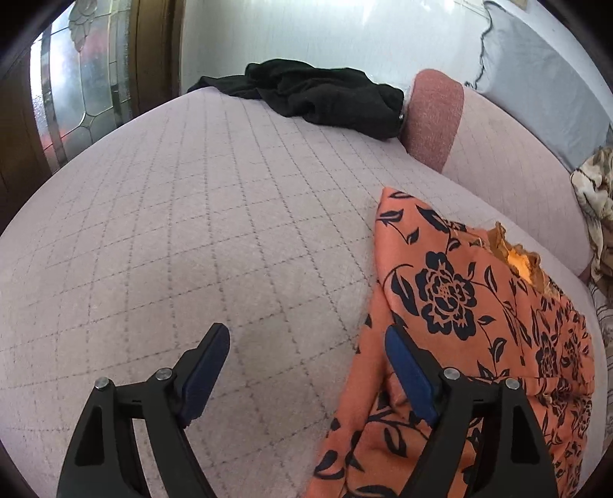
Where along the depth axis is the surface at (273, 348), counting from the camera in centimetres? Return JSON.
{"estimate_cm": 12.7}
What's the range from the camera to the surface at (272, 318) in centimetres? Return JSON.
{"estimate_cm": 13.9}
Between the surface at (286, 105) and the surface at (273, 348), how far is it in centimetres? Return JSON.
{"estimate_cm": 37.7}
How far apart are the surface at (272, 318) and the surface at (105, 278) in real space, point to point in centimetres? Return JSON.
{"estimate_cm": 12.9}
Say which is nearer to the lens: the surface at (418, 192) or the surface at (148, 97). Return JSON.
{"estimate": "surface at (418, 192)"}
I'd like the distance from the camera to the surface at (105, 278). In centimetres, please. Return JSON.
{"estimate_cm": 12.6}
